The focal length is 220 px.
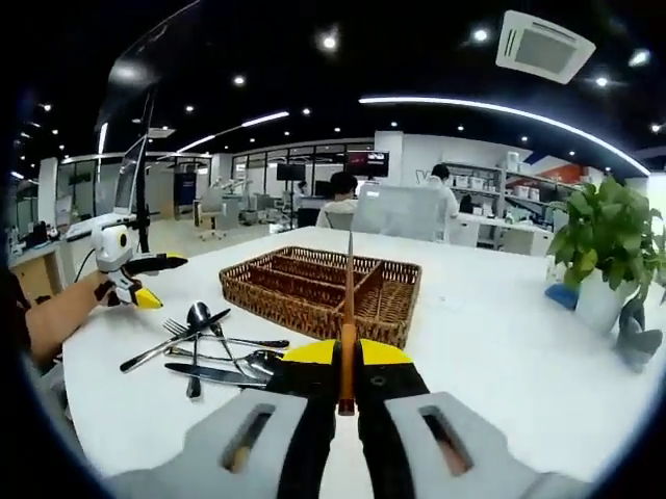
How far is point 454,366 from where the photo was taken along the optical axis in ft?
0.75

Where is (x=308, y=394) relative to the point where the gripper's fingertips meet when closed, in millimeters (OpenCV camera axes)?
(-24, -1, -65)

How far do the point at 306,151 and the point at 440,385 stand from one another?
5851 mm

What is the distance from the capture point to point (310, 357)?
0.296 feet

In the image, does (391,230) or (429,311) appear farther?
(391,230)

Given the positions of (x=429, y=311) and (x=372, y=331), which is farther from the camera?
(x=429, y=311)

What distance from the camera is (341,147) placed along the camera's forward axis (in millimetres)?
5220

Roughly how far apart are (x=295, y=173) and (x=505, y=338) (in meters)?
4.20

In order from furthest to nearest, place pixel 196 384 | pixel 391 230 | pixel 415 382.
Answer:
pixel 391 230
pixel 196 384
pixel 415 382

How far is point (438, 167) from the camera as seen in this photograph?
7.364ft

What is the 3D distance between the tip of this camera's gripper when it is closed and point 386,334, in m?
0.14

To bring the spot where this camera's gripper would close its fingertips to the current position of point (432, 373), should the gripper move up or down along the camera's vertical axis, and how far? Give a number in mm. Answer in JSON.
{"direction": "down", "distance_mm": 109}

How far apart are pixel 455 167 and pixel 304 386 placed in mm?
5104

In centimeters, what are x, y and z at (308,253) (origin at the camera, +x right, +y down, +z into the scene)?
(-9.3, 3.0, 56.2)

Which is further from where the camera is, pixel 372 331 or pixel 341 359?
pixel 372 331

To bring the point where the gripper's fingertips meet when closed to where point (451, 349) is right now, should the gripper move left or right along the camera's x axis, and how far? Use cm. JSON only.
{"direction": "right", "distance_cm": 14.3}

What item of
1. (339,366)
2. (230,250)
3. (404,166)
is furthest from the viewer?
(404,166)

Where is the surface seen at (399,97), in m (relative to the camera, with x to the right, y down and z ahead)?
(0.905, -2.396, 2.984)

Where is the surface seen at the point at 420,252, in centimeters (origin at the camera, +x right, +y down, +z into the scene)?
(28.4, 3.9, 78.1)

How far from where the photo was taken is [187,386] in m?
0.16

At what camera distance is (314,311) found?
28.3cm

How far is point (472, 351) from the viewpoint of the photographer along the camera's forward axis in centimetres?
25.1

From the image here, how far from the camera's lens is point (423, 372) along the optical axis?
225 mm

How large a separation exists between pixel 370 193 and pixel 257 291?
95.7 cm

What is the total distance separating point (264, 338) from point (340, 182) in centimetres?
168.0

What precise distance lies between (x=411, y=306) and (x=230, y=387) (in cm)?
26.0

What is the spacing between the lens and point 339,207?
1805mm
